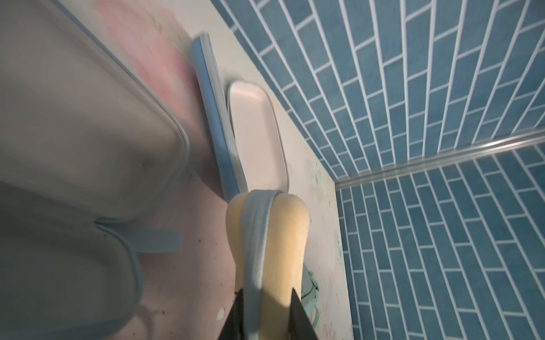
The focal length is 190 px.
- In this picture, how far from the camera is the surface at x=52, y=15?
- 13.1cm.
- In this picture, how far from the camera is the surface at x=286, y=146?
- 43.5cm.
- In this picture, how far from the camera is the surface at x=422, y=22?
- 32.1cm.
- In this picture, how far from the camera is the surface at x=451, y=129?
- 51.4cm.
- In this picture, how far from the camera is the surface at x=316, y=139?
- 57.6cm.
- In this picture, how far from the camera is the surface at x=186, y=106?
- 21.1cm.
